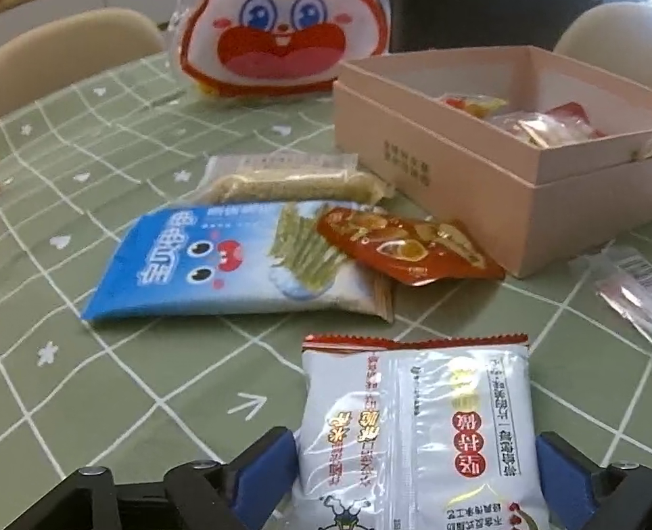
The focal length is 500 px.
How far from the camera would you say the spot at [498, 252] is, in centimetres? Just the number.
24.3

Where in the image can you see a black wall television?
No black wall television visible.

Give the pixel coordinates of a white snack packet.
[418, 453]

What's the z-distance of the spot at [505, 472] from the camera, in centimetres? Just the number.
12.4

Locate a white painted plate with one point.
No white painted plate in this image.

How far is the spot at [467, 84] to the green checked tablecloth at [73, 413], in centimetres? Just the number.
37.3

